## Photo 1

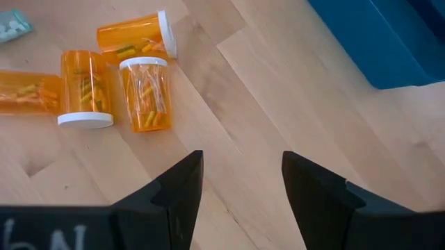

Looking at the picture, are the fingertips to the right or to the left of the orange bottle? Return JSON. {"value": "right"}
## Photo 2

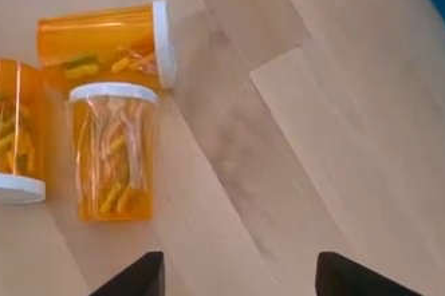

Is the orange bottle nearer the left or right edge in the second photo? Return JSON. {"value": "left"}
